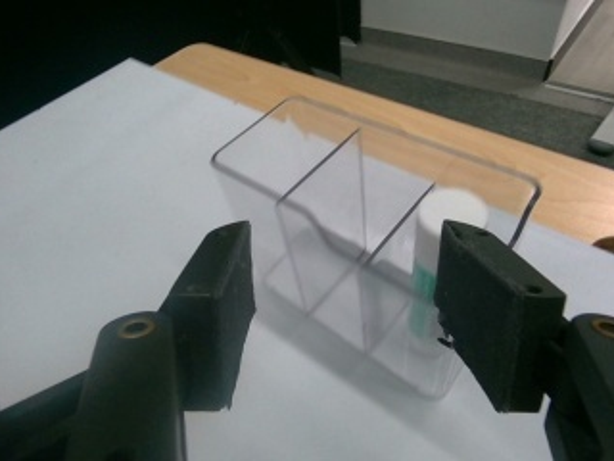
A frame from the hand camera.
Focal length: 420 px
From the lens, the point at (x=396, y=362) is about 202 millimeters away.
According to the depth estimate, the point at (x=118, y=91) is 456 millimeters from the camera.
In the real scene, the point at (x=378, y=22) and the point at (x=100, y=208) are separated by 1650 millimeters, point to point.
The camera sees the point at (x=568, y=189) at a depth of 306 millimeters.
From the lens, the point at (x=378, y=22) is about 1686 millimeters away.
